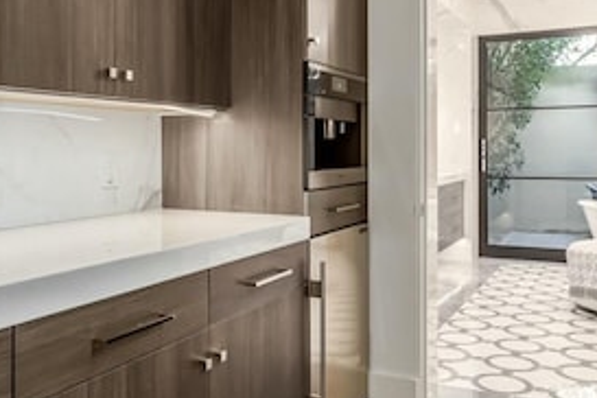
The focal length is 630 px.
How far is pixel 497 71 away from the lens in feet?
21.8

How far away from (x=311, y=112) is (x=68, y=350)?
1.22 m

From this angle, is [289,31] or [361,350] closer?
[289,31]

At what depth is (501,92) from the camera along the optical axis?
666 cm

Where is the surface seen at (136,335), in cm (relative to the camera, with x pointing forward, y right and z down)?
(143, -37, 30)

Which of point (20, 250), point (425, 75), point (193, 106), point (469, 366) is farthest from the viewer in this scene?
point (469, 366)

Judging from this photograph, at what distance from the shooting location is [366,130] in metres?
2.70

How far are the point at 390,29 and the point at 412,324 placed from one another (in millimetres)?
1249

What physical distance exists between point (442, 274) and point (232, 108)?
368 centimetres

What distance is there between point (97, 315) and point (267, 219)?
2.92 ft

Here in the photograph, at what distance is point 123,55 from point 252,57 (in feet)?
1.81

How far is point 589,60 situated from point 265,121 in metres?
5.13

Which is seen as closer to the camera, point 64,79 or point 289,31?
point 64,79

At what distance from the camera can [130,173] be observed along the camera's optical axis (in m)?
2.32

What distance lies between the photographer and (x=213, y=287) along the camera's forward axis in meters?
1.70

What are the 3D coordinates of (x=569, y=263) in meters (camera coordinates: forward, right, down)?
(4.64, 1.92, 0.44)

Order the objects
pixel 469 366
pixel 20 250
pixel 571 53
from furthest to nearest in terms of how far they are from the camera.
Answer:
pixel 571 53, pixel 469 366, pixel 20 250

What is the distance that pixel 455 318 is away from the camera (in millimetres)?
4333

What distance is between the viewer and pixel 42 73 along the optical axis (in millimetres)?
1568

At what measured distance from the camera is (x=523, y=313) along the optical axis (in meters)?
4.50

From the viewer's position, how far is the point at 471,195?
259 inches

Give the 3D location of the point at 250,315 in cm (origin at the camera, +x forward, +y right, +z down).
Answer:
(189, -15, 34)
